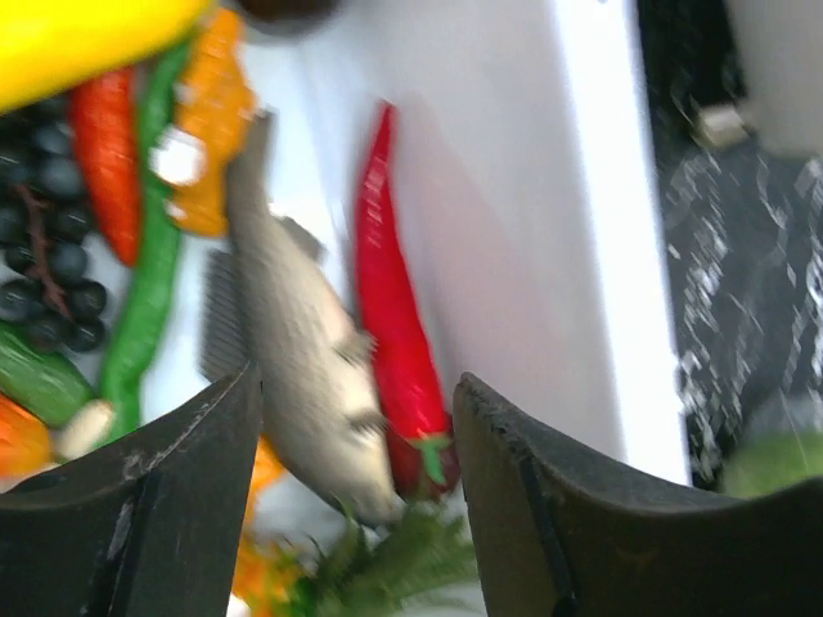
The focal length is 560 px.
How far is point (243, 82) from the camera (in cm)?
24.9
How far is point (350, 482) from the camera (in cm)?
26.1
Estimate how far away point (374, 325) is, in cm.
27.3
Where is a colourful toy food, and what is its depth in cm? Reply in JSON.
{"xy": [418, 436], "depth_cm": 26.1}
